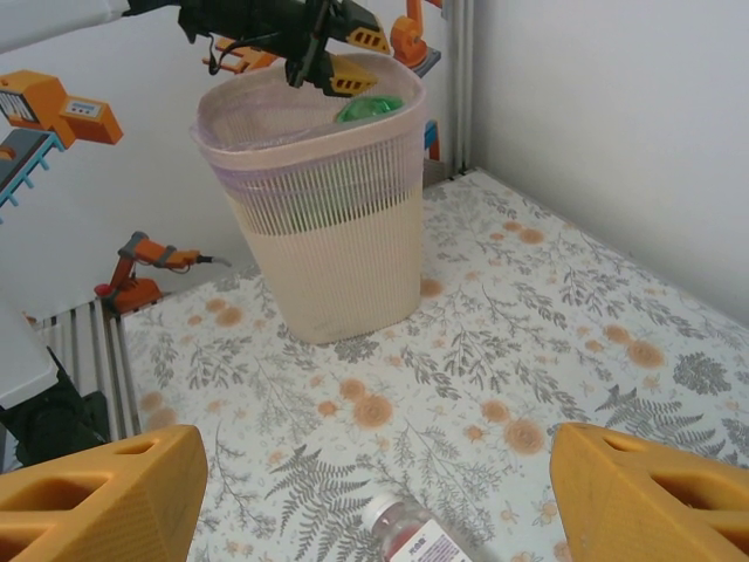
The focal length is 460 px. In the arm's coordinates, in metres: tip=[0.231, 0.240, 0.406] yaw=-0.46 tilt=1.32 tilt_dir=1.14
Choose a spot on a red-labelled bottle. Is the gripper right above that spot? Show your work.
Red-labelled bottle: at (410, 533)
Where the gripper would land: below the image
Error right in the image ≈ -0.005 m
Error up in the image ≈ 0.112 m
Image right, in the arm's axes = (cos(yaw), sin(yaw)) = (cos(-0.46), sin(-0.46)) = (0.896, -0.444)
Image up, in the arm's axes = (-sin(yaw), cos(yaw)) = (0.444, 0.896)
Move = error right × image right + error up × image up = -0.005 × (0.896, -0.444) + 0.112 × (0.444, 0.896) = (0.045, 0.103) m
Target = tip + move = (0.231, 0.240) + (0.045, 0.103) = (0.276, 0.343) m
Length of the move = √(0.045² + 0.103²) = 0.112 m
Lined up (within 0.02 m)? 0.112 ≥ 0.02, so no
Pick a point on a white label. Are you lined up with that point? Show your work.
White label: at (430, 545)
Where the gripper would land: below the image
Error right in the image ≈ 0.012 m
Error up in the image ≈ 0.103 m
Image right, in the arm's axes = (cos(yaw), sin(yaw)) = (cos(-0.46), sin(-0.46)) = (0.896, -0.444)
Image up, in the arm's axes = (-sin(yaw), cos(yaw)) = (0.444, 0.896)
Move = error right × image right + error up × image up = 0.012 × (0.896, -0.444) + 0.103 × (0.444, 0.896) = (0.056, 0.087) m
Target = tip + move = (0.231, 0.240) + (0.056, 0.087) = (0.287, 0.327) m
Length of the move = √(0.056² + 0.087²) = 0.103 m
Lined up (within 0.02 m)? 0.103 ≥ 0.02, so no
